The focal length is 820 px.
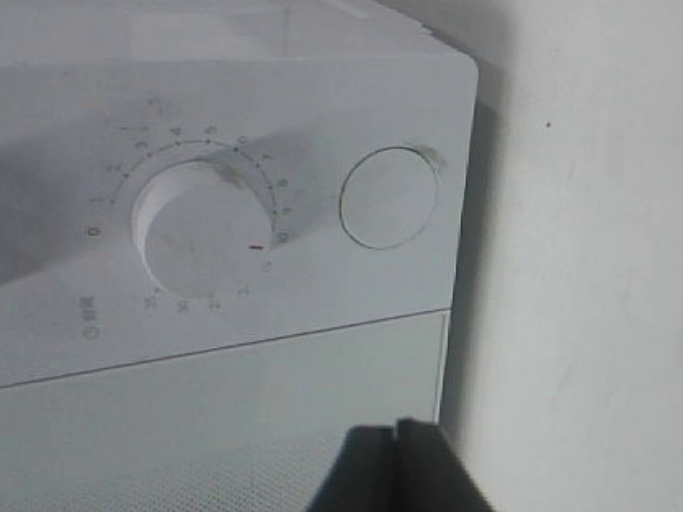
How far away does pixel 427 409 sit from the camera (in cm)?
31.7

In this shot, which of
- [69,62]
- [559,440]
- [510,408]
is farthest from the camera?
[510,408]

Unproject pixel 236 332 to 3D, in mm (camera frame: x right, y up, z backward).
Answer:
(-34, -25, -268)

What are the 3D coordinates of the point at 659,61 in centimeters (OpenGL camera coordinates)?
(8.3, 5.1, -21.1)

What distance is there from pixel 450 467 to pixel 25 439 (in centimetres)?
19.4

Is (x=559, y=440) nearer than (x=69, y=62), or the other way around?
(x=69, y=62)

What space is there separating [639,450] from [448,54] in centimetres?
13.3

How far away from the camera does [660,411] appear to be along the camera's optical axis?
223 mm

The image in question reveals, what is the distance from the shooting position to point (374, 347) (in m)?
0.292

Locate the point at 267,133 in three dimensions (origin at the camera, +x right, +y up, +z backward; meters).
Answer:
(-0.022, 0.036, -0.243)

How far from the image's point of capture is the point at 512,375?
0.296m

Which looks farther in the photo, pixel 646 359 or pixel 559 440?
pixel 559 440

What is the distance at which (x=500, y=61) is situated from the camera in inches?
11.12

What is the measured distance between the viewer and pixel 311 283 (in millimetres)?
270

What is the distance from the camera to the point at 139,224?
231 millimetres

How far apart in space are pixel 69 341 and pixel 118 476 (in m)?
0.056

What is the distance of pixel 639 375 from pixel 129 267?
0.152m

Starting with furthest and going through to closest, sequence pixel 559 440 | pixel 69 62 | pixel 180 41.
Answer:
1. pixel 559 440
2. pixel 180 41
3. pixel 69 62

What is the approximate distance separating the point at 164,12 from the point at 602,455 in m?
0.206

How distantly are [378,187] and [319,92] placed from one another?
3.8 cm

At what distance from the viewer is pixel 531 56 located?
0.872 ft

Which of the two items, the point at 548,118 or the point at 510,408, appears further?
the point at 510,408

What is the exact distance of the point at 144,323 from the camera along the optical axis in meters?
0.254
